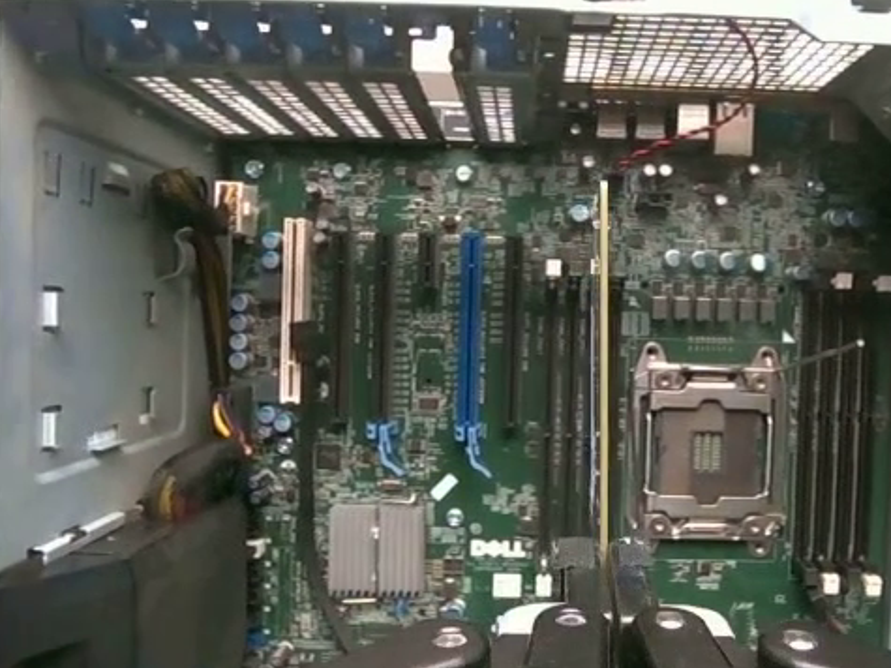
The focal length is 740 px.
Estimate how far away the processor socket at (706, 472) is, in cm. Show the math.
Physical span: about 8.3 cm
Opposite edges: (705, 540), (709, 367)
Span in the image = sqrt((709 - 705)^2 + (540 - 367)^2) = 173 px
Distance = focal length * physical span / span in the image = 740 * 8.3 / 173 = 35.5 cm
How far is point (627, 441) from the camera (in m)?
0.36
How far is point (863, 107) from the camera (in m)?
0.31
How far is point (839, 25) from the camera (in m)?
0.22
